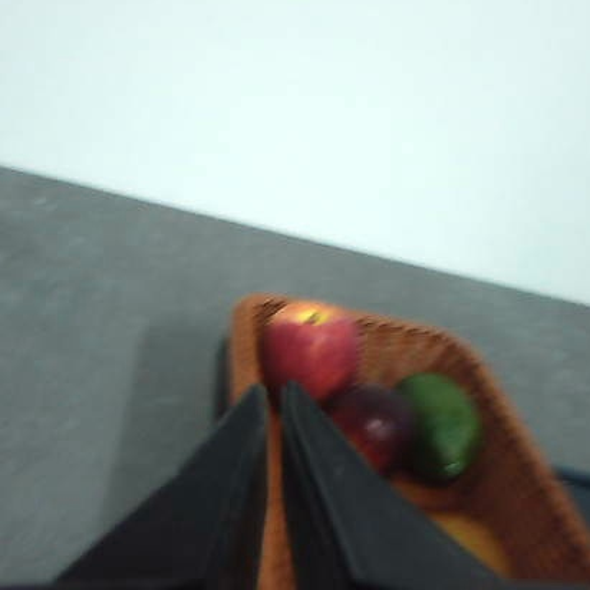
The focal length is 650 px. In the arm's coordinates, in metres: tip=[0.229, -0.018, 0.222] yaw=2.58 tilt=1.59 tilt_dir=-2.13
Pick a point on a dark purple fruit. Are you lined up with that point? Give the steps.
Dark purple fruit: at (375, 425)
Where the gripper would land if it went straight down: below the image
Gap right in the image ≈ 0.093 m
Gap up in the image ≈ 0.219 m
Image right, in the arm's axes = (cos(yaw), sin(yaw)) = (cos(2.58), sin(2.58)) = (-0.846, 0.533)
Image up, in the arm's axes = (-sin(yaw), cos(yaw)) = (-0.533, -0.846)
Move = gap right · image right + gap up · image up = 0.093 · (-0.846, 0.533) + 0.219 · (-0.533, -0.846) = (-0.195, -0.136) m
Goal = tip + move = (0.229, -0.018) + (-0.195, -0.136) = (0.034, -0.154) m
Length of the move = √((-0.195)² + (-0.136)²) = 0.238 m
Lined up (within 0.02 m)? 0.238 ≥ 0.02, so no
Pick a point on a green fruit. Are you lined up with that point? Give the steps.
Green fruit: at (444, 425)
Where the gripper would land if it went straight down: below the image
Gap right in the image ≈ 0.145 m
Gap up in the image ≈ 0.245 m
Image right, in the arm's axes = (cos(yaw), sin(yaw)) = (cos(2.58), sin(2.58)) = (-0.846, 0.533)
Image up, in the arm's axes = (-sin(yaw), cos(yaw)) = (-0.533, -0.846)
Move = gap right · image right + gap up · image up = 0.145 · (-0.846, 0.533) + 0.245 · (-0.533, -0.846) = (-0.253, -0.130) m
Goal = tip + move = (0.229, -0.018) + (-0.253, -0.130) = (-0.024, -0.148) m
Length of the move = √((-0.253)² + (-0.130)²) = 0.284 m
Lined up (within 0.02 m)? 0.284 ≥ 0.02, so no
